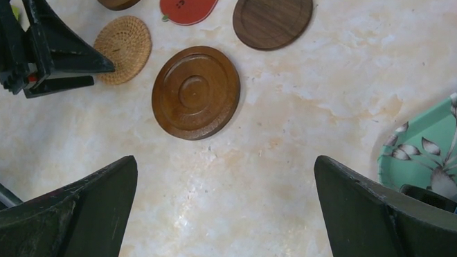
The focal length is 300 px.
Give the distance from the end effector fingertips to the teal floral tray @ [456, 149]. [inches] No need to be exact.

8

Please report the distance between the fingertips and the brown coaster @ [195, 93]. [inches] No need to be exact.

8

